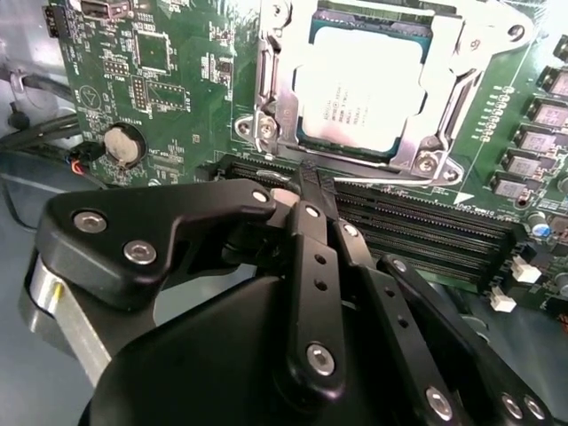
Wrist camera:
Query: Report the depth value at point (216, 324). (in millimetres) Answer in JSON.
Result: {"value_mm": 69}
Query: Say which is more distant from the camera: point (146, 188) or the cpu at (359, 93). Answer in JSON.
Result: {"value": "cpu at (359, 93)"}
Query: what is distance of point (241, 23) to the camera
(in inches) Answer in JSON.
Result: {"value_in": 5.5}
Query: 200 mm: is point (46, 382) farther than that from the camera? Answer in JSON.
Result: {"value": false}
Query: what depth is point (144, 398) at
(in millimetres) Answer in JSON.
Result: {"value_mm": 51}
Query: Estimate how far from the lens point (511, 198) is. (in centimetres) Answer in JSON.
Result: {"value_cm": 14.8}
